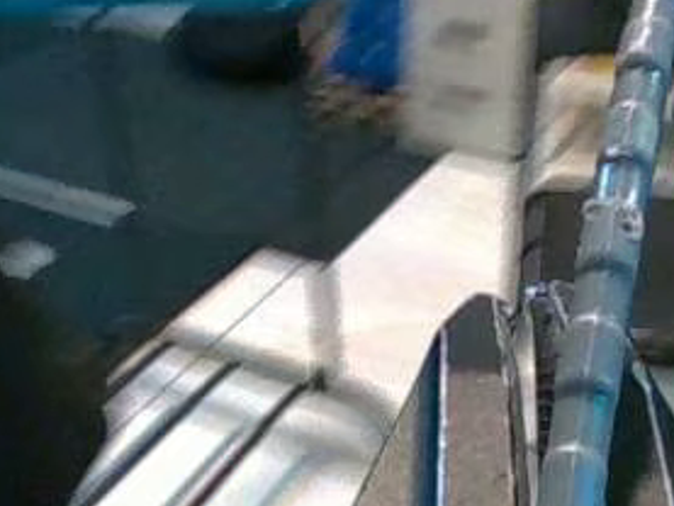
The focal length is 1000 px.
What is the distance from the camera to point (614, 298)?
7.5 centimetres

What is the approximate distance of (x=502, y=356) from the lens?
0.278 ft

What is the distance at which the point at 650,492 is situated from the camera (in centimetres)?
7.1

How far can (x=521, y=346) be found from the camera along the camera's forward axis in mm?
85

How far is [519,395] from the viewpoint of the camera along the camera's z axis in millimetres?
80
